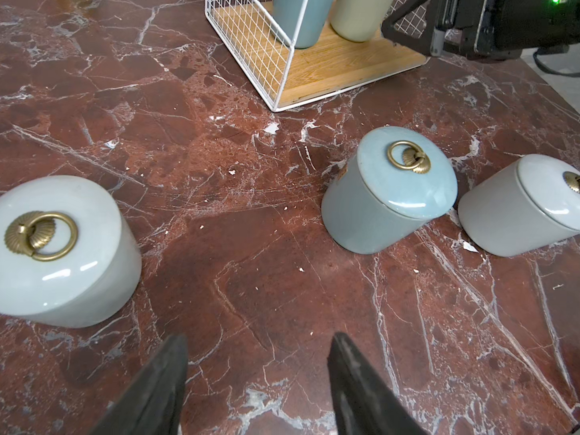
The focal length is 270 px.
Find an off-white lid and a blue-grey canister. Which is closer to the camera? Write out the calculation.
Off-white lid: at (18, 286), depth ≈ 12.8 cm
Blue-grey canister: at (394, 187), depth ≈ 19.4 cm
Depths: 12.8 < 19.4
Closer to the camera: off-white lid
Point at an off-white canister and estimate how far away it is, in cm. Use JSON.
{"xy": [530, 207], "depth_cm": 23.6}
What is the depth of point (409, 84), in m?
0.415
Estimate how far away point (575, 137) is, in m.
0.430
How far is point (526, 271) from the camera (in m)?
0.289
